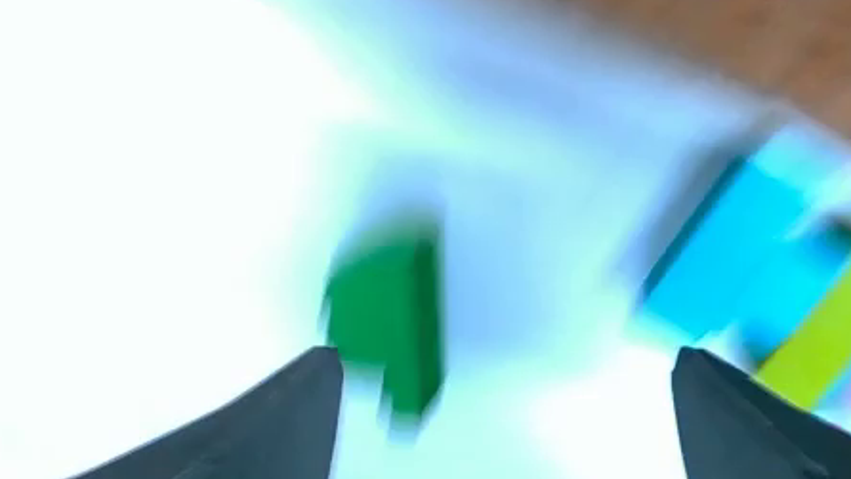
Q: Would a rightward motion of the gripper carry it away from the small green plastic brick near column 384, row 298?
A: yes
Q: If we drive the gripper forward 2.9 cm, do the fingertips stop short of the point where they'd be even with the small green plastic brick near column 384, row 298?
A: yes
